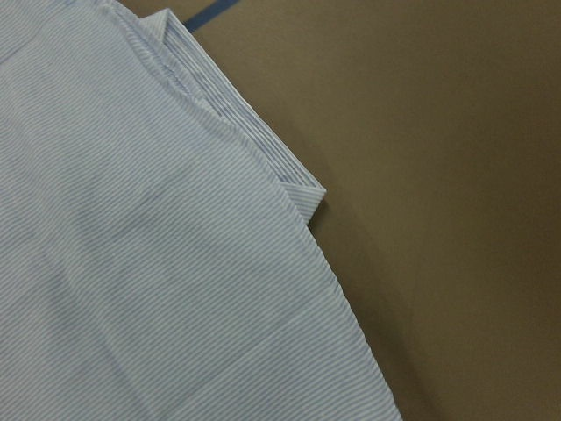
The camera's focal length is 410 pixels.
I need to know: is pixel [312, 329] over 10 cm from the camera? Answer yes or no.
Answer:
Yes
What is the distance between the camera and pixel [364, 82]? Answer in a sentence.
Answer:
The depth is 25.4 cm.
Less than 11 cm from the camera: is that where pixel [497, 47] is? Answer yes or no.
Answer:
No
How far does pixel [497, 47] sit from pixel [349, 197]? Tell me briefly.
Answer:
About 13.1 cm apart.
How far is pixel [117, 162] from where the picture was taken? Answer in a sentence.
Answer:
It's about 25.7 cm away.
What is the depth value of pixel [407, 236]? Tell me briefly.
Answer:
Somewhere near 23.6 cm.
